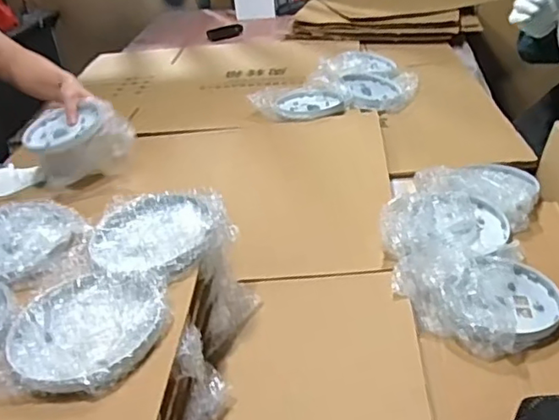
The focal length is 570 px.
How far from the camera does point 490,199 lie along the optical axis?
808 mm

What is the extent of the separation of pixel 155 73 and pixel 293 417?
1.020m

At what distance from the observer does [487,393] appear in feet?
1.906

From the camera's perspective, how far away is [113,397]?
467mm

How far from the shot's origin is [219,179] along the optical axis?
985 millimetres

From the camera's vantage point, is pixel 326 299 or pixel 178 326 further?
pixel 326 299

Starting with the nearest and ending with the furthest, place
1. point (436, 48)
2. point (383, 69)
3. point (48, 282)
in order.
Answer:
point (48, 282), point (383, 69), point (436, 48)

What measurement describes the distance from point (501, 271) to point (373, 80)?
1.997 ft

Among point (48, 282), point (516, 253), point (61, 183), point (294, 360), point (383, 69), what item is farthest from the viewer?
point (383, 69)

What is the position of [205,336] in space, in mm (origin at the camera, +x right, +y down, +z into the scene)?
(-81, 138, 619)

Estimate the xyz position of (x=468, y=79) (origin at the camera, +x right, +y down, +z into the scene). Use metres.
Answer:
(0.408, -0.281, 1.220)

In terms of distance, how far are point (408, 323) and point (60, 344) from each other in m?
0.363

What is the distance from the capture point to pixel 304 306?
27.09 inches

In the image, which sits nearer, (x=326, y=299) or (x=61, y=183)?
(x=326, y=299)

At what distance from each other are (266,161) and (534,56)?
0.581m

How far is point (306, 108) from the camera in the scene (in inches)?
44.00

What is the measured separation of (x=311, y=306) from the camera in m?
0.687

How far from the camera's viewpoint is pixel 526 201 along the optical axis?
79.4 centimetres

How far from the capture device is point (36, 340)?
50.4cm

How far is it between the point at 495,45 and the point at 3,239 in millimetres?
1600

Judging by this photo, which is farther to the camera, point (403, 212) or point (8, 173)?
point (8, 173)

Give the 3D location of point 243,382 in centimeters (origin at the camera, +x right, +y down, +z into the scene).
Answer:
(-3.9, 18.4, 60.7)

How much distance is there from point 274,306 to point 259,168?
0.358 m
